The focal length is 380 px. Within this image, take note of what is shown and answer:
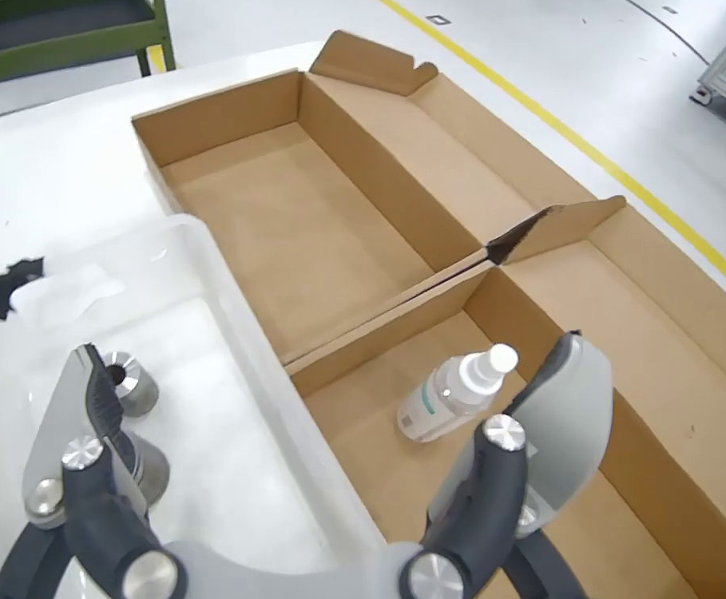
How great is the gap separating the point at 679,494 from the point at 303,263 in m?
0.36

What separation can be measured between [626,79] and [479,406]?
257.4cm

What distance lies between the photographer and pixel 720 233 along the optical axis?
5.031 feet

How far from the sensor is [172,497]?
26.2cm

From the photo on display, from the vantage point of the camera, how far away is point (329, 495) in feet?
0.70

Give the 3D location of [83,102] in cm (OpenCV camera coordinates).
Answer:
(-37.8, -26.9, 47.1)

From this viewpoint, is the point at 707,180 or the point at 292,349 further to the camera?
the point at 707,180

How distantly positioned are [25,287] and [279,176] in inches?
11.23

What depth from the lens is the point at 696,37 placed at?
2665mm

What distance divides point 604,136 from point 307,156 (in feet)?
5.80

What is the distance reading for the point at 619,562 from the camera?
0.963 feet

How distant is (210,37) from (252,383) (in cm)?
200.8

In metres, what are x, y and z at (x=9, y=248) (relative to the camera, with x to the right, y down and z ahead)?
(-0.363, -0.054, 0.341)

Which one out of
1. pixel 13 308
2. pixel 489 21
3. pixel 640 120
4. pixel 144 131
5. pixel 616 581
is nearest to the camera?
pixel 13 308

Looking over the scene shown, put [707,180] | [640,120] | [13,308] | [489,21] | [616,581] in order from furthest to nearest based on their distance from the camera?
[489,21] → [640,120] → [707,180] → [616,581] → [13,308]

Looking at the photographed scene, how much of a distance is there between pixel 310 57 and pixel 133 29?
620 mm

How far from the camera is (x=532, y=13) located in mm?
2383

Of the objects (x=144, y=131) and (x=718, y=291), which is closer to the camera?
(x=144, y=131)

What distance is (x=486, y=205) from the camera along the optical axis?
42.5cm

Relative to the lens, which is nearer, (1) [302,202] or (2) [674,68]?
(1) [302,202]

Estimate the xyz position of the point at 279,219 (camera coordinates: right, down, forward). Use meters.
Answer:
(-0.093, -0.088, 0.412)

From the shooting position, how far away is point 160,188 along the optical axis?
392 mm

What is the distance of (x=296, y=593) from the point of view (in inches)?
2.11
